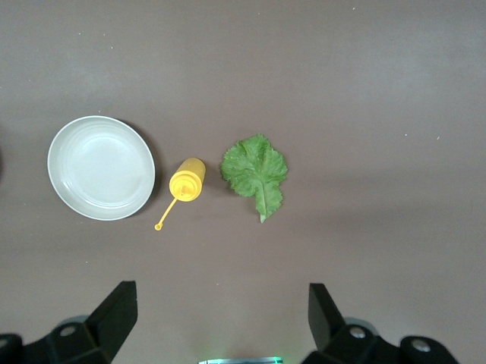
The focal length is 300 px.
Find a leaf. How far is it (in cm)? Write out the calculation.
Pixel: (254, 168)
Endpoints: (234, 145), (282, 200)
Size in the image = √((282 − 234)² + (200 − 145)²) = 73 px
Physical size ≈ 13.8 cm
Depth = focal length × physical size / size in the image = 300 × 13.8 / 73 = 56.7 cm
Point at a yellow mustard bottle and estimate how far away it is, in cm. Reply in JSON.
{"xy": [187, 178], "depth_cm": 42.9}
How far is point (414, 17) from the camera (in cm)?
51.4
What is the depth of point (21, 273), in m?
0.618
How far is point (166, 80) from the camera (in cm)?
53.1
